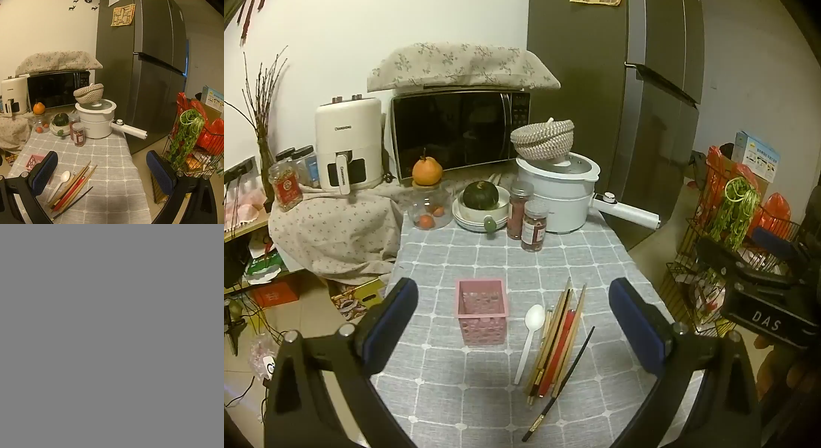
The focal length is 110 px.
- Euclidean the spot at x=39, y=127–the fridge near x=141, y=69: 72.1 cm
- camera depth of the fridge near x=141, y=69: 56.6 cm
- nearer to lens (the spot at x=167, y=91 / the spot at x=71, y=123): the spot at x=71, y=123
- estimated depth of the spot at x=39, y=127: 55.8 cm
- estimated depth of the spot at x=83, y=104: 57.1 cm
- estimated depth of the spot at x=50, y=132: 57.9 cm
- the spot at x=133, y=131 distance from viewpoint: 52.1 cm
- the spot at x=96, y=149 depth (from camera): 51.2 cm
